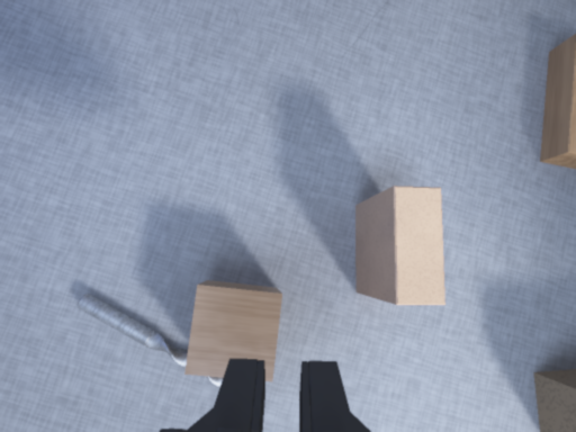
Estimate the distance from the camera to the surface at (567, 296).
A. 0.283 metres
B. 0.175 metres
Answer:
A.
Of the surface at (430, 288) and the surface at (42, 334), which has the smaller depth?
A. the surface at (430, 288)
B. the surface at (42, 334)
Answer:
A.
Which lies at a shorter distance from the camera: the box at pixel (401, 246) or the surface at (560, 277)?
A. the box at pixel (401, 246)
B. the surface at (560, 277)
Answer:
A.
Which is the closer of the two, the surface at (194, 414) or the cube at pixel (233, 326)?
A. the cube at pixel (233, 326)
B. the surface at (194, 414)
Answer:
A.
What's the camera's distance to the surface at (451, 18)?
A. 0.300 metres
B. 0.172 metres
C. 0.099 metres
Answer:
A.
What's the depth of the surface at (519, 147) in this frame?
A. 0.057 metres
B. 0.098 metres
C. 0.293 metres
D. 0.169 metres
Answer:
C.
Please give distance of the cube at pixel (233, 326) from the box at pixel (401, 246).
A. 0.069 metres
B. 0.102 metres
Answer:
B.
